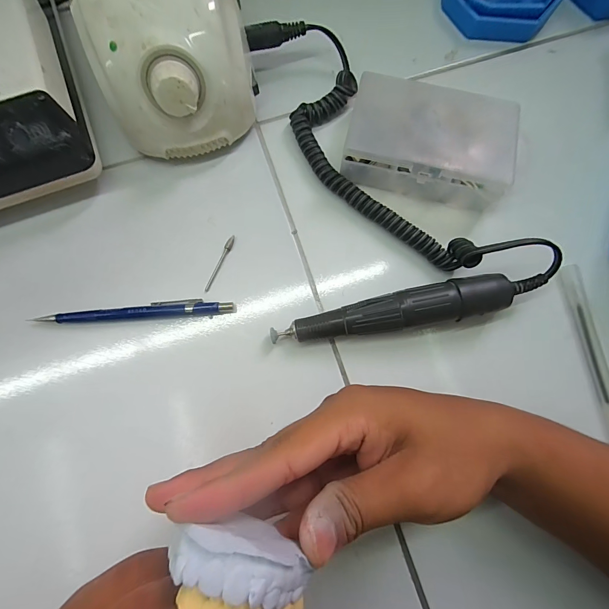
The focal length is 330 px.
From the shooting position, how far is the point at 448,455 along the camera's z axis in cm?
14.8

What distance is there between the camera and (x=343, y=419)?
0.482 feet

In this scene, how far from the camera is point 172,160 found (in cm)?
25.7

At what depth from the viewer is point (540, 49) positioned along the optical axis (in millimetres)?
285

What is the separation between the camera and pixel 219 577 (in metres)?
0.113

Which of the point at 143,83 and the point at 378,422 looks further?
the point at 143,83

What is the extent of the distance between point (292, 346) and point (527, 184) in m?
0.230

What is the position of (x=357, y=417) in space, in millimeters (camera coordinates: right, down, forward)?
(23, 50, 148)

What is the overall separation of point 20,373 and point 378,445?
0.478 metres

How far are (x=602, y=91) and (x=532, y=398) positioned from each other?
0.262m

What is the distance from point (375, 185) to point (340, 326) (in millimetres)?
115

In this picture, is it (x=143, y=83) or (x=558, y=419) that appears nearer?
(x=143, y=83)

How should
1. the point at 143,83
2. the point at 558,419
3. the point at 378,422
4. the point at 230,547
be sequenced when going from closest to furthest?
the point at 230,547 < the point at 378,422 < the point at 143,83 < the point at 558,419

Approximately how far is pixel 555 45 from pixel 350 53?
17.4 cm

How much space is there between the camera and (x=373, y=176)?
25.0cm

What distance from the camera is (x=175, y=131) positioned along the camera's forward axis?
0.757 feet

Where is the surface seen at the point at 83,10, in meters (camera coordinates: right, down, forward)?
(-0.131, -0.174, 0.197)

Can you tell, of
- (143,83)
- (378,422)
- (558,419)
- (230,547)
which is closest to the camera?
(230,547)

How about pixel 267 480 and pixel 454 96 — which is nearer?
pixel 267 480

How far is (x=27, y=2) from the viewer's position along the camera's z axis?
216mm

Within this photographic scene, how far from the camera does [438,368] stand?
231mm

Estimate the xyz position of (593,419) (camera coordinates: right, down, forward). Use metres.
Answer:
(0.197, 0.079, 0.227)

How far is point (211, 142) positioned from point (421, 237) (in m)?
0.169
